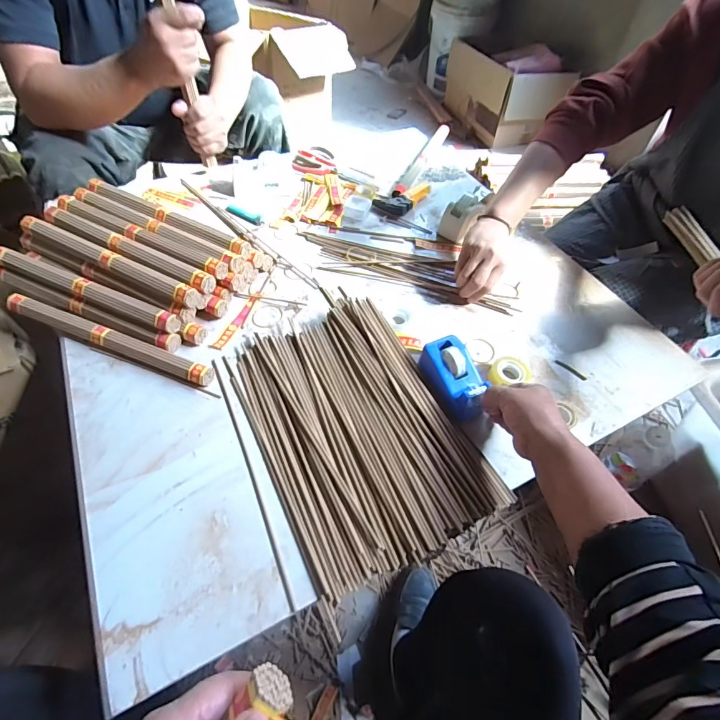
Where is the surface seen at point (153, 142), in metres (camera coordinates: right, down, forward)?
(-0.519, -0.545, 1.025)

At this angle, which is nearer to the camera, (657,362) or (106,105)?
(657,362)

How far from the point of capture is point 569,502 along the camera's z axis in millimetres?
345

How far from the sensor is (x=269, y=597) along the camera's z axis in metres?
0.387

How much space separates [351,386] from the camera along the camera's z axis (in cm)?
50.6

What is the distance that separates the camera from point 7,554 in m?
0.764

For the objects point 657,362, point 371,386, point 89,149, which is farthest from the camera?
point 89,149

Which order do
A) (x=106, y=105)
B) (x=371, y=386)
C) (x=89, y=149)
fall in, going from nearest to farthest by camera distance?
(x=371, y=386) → (x=106, y=105) → (x=89, y=149)

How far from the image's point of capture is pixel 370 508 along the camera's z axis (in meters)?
0.427

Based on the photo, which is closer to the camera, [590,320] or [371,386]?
[371,386]

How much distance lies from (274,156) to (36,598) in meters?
0.912

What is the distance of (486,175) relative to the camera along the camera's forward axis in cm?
106.4

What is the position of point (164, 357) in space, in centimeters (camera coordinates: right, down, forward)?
(-25.2, -0.4, 52.8)

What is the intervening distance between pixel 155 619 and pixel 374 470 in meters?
0.246

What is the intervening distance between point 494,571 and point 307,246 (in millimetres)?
541

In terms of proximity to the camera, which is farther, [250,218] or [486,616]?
[250,218]

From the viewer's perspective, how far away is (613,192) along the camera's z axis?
81.2 centimetres

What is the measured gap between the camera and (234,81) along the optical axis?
0.844 meters

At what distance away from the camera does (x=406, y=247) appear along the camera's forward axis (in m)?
0.700

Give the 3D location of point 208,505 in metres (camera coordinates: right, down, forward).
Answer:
(-0.162, 0.155, 0.438)

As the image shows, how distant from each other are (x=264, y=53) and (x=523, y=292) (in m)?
1.206

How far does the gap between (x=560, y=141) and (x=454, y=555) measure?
744 mm

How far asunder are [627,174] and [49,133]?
3.655 ft
